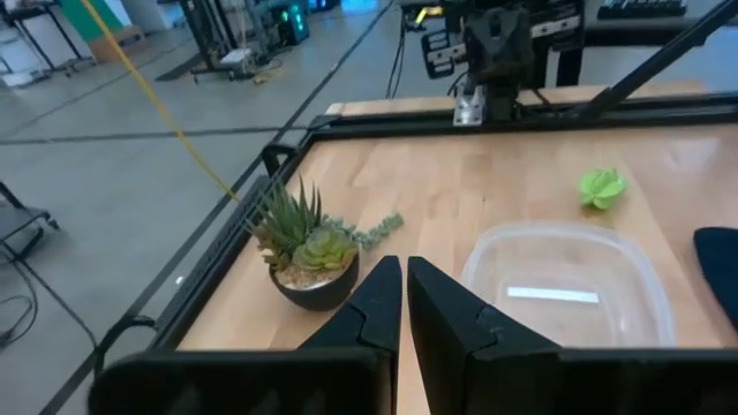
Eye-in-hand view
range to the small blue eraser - Not in view.
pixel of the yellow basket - No yellow basket visible.
pixel of the tupperware - (565, 281)
